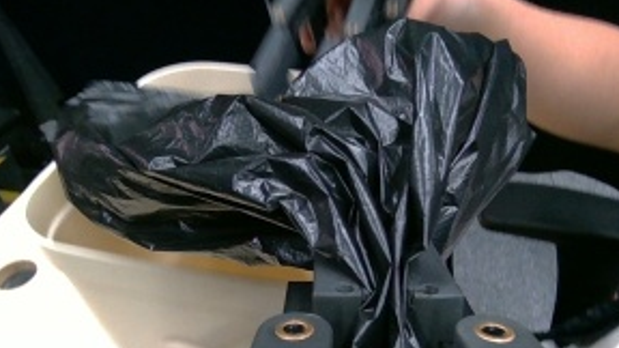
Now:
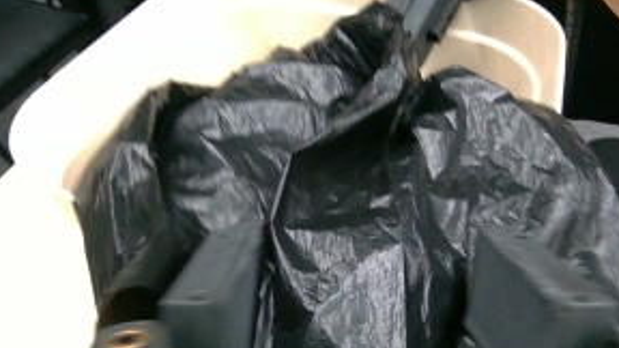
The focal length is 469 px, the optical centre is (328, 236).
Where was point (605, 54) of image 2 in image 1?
hidden
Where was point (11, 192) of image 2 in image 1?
out of view
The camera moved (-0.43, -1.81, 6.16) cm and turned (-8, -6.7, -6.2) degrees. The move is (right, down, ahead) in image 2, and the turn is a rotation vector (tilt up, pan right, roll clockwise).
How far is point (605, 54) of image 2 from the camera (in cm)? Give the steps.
In image 1: hidden, so can't triangulate
Depth by eye ≈ 121.6 cm
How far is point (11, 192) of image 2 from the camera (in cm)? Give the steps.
In image 1: out of view, so can't triangulate
Depth by eye ≈ 54.1 cm
